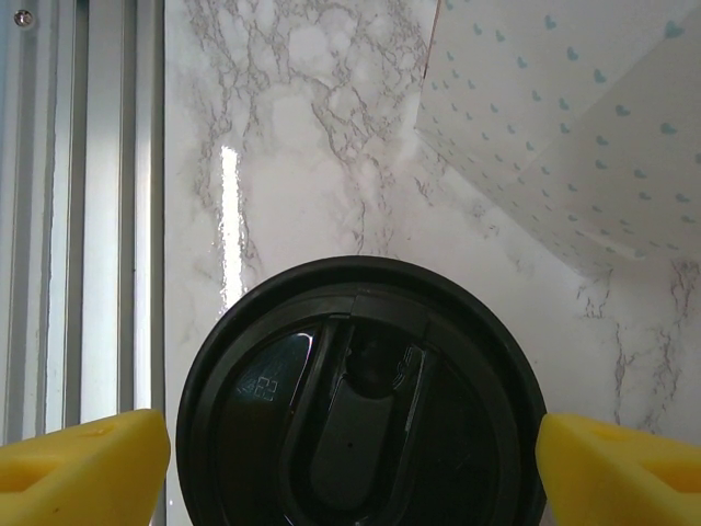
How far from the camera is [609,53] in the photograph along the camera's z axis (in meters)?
0.093

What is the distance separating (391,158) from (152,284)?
0.143m

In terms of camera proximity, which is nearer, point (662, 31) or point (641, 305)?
point (662, 31)

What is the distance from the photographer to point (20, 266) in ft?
0.759

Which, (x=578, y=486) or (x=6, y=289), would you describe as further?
(x=6, y=289)

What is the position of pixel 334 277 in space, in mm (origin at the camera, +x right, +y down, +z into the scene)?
(-4, 3, 100)

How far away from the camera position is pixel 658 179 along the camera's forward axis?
0.111m

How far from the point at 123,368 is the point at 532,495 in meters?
0.206

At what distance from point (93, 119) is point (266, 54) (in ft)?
0.344

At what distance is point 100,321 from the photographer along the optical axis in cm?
22.7

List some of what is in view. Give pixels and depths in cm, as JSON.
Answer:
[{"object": "round black lid", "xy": [362, 406], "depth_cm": 8.7}]

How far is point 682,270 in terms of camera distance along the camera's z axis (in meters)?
0.206

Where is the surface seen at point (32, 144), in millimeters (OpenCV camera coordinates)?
(-180, -69, 242)

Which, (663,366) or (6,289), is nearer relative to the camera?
(663,366)

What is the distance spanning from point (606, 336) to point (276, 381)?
0.179m

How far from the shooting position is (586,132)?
0.382 feet

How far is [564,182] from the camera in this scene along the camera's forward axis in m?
0.143

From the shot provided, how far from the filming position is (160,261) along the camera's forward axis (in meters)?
0.230
